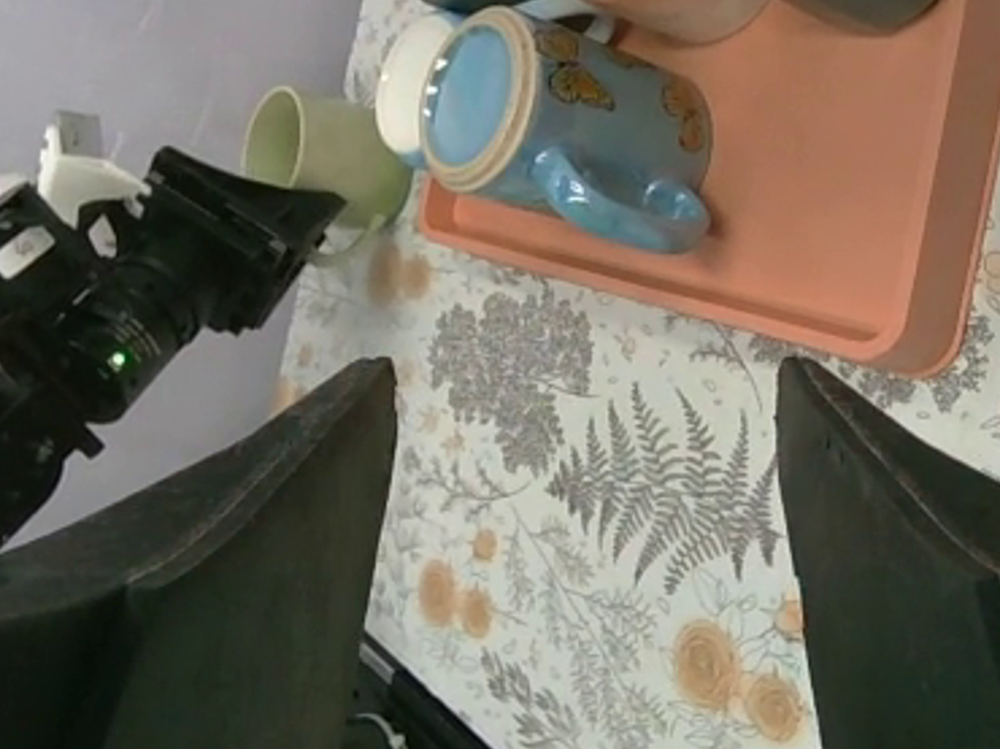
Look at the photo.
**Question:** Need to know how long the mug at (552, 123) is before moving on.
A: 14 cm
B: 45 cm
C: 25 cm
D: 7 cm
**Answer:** A

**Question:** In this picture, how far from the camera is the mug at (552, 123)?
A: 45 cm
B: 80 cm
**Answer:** A

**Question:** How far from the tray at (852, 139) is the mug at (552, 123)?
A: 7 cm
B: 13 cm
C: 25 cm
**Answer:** B

